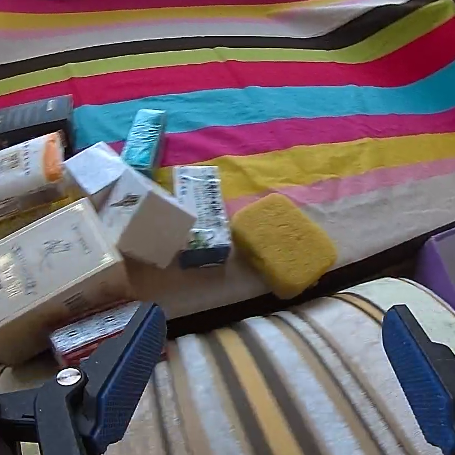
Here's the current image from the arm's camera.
1. In this image, is the yellow sponge narrower than 10 cm? Return JSON.
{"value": true}
2. What distance is the striped cushion from the camera at, in centimetres? Return JSON.
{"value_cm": 13.4}
3. Who's farther from the camera here, the yellow sponge or the striped cloth? Return JSON.
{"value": "striped cloth"}
